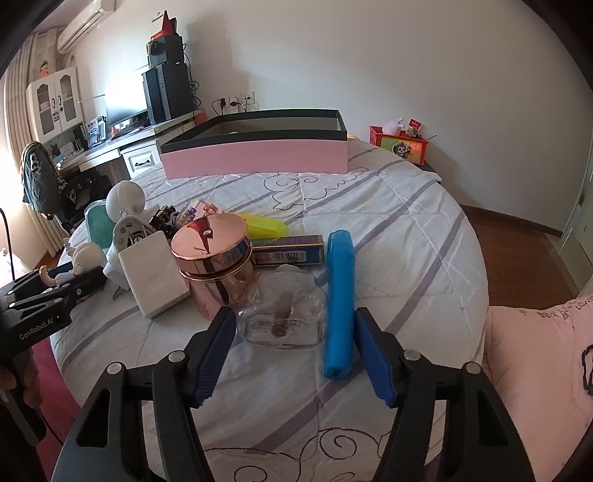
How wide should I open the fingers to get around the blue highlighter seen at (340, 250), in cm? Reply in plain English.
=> Measured across, the blue highlighter seen at (340, 250) comes to 1.4 cm.
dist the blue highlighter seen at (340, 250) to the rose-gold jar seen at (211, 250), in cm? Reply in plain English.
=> As the crow flies, the blue highlighter seen at (340, 250) to the rose-gold jar seen at (211, 250) is 8.1 cm.
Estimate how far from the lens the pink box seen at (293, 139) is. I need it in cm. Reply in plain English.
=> From the lens, the pink box seen at (293, 139) is about 26.8 cm away.
